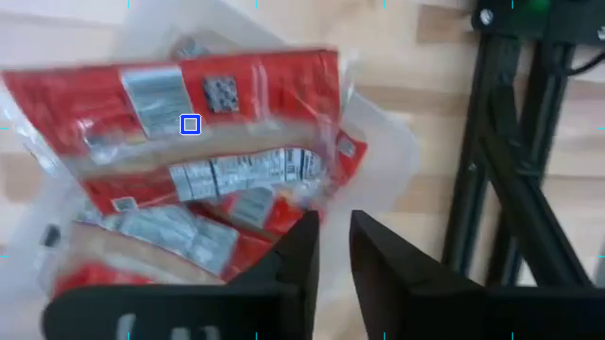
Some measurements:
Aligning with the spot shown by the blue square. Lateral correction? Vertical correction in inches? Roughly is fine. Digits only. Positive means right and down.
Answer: (-3, -1)
